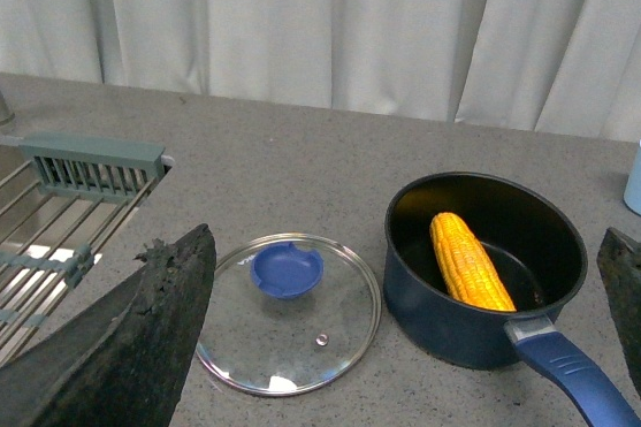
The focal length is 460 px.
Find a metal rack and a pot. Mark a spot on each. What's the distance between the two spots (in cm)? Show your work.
Metal rack: at (50, 220), depth ≈ 58.9 cm
Pot: at (453, 306), depth ≈ 33.3 cm
Offset in the image plane ≈ 47.0 cm
Depth offset = 58.9 − 33.3 = 25.6 cm
Total distance = √(offset in the image plane² + depth offset²) = √(47.0² + 25.6²) = 53.5 cm
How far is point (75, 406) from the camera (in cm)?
5.8
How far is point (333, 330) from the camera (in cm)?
39.7
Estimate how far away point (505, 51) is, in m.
0.643
